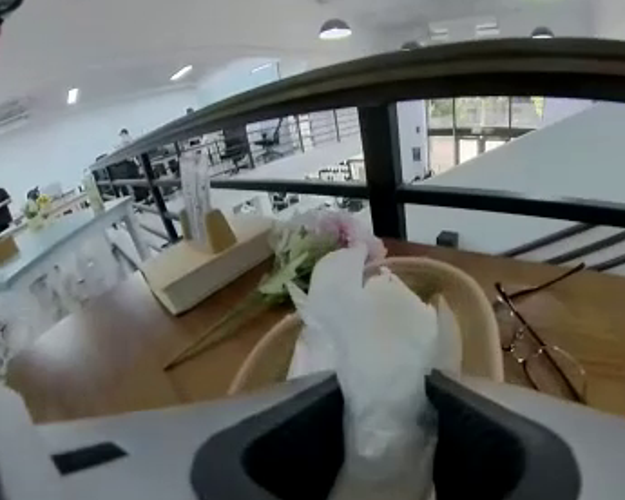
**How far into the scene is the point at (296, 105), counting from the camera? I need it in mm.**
Estimated at 472 millimetres.

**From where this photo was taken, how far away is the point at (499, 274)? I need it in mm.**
Around 276 millimetres.

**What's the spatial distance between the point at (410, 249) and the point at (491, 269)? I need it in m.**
Close to 0.130 metres.

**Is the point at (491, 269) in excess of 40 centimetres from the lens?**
No.

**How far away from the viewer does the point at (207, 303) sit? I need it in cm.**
Roughly 41.4 centimetres from the viewpoint.

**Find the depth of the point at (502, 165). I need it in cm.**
It's 133.3 centimetres away.

